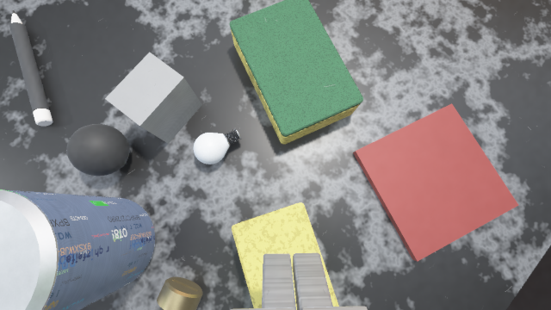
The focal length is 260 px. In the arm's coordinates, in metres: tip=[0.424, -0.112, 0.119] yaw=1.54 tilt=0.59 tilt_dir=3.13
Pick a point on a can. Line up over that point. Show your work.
Can: pixel (69, 248)
Going straight down, the gripper lands at: (284, 241)
Gap right in the image ≈ -0.108 m
Gap up in the image ≈ 0.006 m, ignoring height (the point only appears below the landing spot because of the viewpoint)
Image right, in the arm's axes = (cos(yaw), sin(yaw)) = (cos(1.54), sin(1.54)) = (0.031, 1.000)
Image up, in the arm's axes = (-sin(yaw), cos(yaw)) = (-1.000, 0.031)
Move = gap right × image right + gap up × image up = -0.108 × (0.031, 1.000) + 0.006 × (-1.000, 0.031) = (-0.009, -0.108) m
Goal = tip + move = (0.424, -0.112) + (-0.009, -0.108) = (0.415, -0.220) m
Distance to move = √((-0.009)² + (-0.108)²) = 0.108 m
Lined up already (within 0.02 m)? 0.108 ≥ 0.02, so no
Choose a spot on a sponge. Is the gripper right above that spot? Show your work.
Sponge: pixel (272, 239)
Going straight down, the gripper lands at: (284, 241)
Gap right in the image ≈ -0.009 m
Gap up in the image ≈ 0.002 m
Image right, in the arm's axes = (cos(yaw), sin(yaw)) = (cos(1.54), sin(1.54)) = (0.031, 1.000)
Image up, in the arm's axes = (-sin(yaw), cos(yaw)) = (-1.000, 0.031)
Move = gap right × image right + gap up × image up = -0.009 × (0.031, 1.000) + 0.002 × (-1.000, 0.031) = (-0.002, -0.009) m
Goal = tip + move = (0.424, -0.112) + (-0.002, -0.009) = (0.422, -0.121) m
Distance to move = √((-0.002)² + (-0.009)²) = 0.009 m
Lined up (within 0.02 m)? 0.009 < 0.02, so yes
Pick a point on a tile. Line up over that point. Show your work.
Tile: pixel (434, 182)
Going straight down, the gripper lands at: (284, 241)
Gap right in the image ≈ 0.132 m
Gap up in the image ≈ 0.045 m
Image right, in the arm's axes = (cos(yaw), sin(yaw)) = (cos(1.54), sin(1.54)) = (0.031, 1.000)
Image up, in the arm's axes = (-sin(yaw), cos(yaw)) = (-1.000, 0.031)
Move = gap right × image right + gap up × image up = 0.132 × (0.031, 1.000) + 0.045 × (-1.000, 0.031) = (-0.041, 0.133) m
Goal = tip + move = (0.424, -0.112) + (-0.041, 0.133) = (0.383, 0.021) m
Distance to move = √((-0.041)² + 0.133²) = 0.139 m
Lined up already (within 0.02 m)? 0.139 ≥ 0.02, so no
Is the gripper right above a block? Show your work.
Block: pixel (156, 98)
Going straight down, the gripper lands at: (284, 241)
Gap right in the image ≈ -0.094 m
Gap up in the image ≈ 0.104 m
Image right, in the arm's axes = (cos(yaw), sin(yaw)) = (cos(1.54), sin(1.54)) = (0.031, 1.000)
Image up, in the arm's axes = (-sin(yaw), cos(yaw)) = (-1.000, 0.031)
Move = gap right × image right + gap up × image up = -0.094 × (0.031, 1.000) + 0.104 × (-1.000, 0.031) = (-0.107, -0.091) m
Goal = tip + move = (0.424, -0.112) + (-0.107, -0.091) = (0.317, -0.203) m
Distance to move = √((-0.107)² + (-0.091)²) = 0.140 m
Lined up (within 0.02 m)? 0.140 ≥ 0.02, so no
